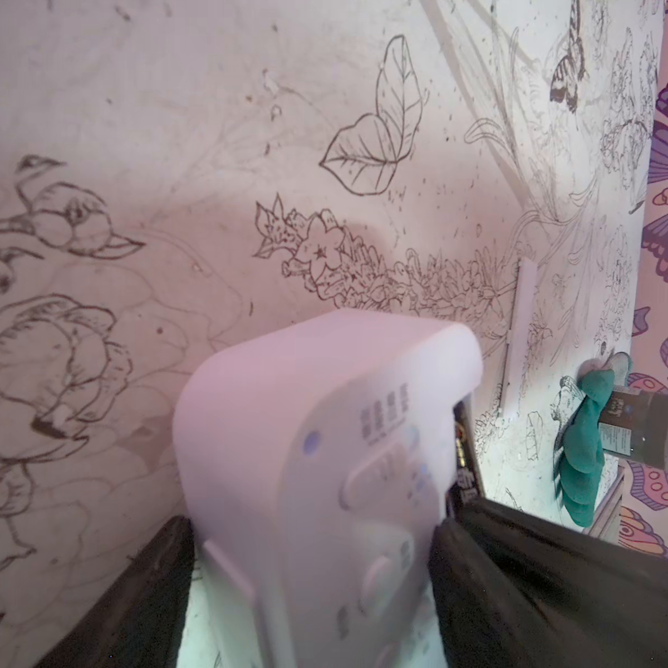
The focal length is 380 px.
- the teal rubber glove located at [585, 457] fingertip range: 0.328 m
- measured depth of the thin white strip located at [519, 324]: 0.243 m
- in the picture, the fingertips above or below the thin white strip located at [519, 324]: below
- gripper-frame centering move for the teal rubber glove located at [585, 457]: 0.234 m to the right; 0.149 m down
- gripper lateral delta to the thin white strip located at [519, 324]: 0.135 m to the right
